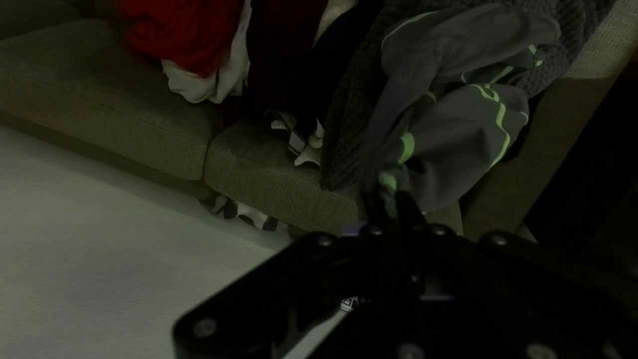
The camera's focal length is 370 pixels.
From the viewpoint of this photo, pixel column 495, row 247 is 12 cm away.
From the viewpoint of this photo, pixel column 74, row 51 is 83 cm away.
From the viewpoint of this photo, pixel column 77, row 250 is 72 cm away.
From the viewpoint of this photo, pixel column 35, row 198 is 79 cm away.
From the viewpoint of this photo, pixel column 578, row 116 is 70 cm away.
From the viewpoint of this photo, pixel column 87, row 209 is 80 cm away.
